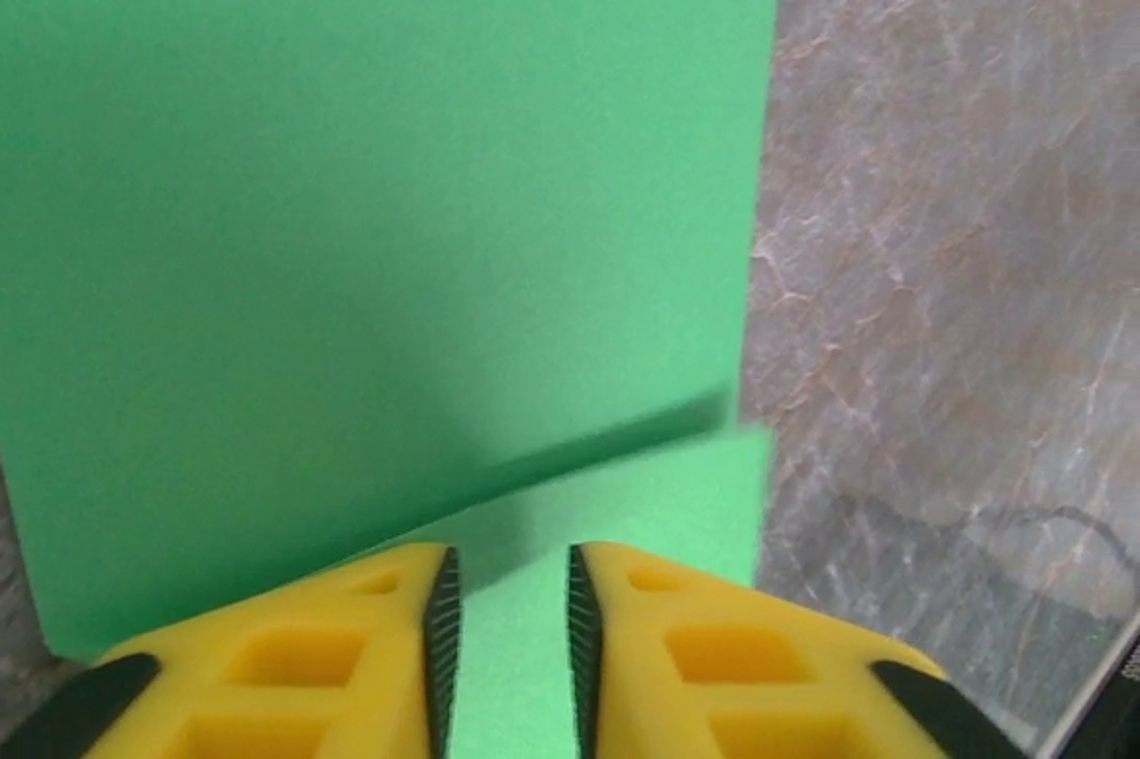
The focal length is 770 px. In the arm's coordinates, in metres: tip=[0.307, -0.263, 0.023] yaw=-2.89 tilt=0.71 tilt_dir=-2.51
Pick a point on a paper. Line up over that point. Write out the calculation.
Paper: at (375, 171)
Where the gripper would land: (476, 550)
Error right in the picture ≈ -0.010 m
Error up in the picture ≈ 0.049 m
Picture right, in the arm's axes = (cos(yaw), sin(yaw)) = (cos(-2.89), sin(-2.89)) = (-0.969, -0.249)
Picture up, in the arm's axes = (-sin(yaw), cos(yaw)) = (0.249, -0.969)
Move = error right * picture right + error up * picture up = -0.010 * (-0.969, -0.249) + 0.049 * (0.249, -0.969) = (0.022, -0.045) m
Goal = tip + move = (0.307, -0.263) + (0.022, -0.045) = (0.329, -0.308) m
Length of the move = sqrt(0.022^2 + (-0.045)^2) = 0.050 m
Lined up to begin with (within 0.02 m)? 0.050 >= 0.02, so no
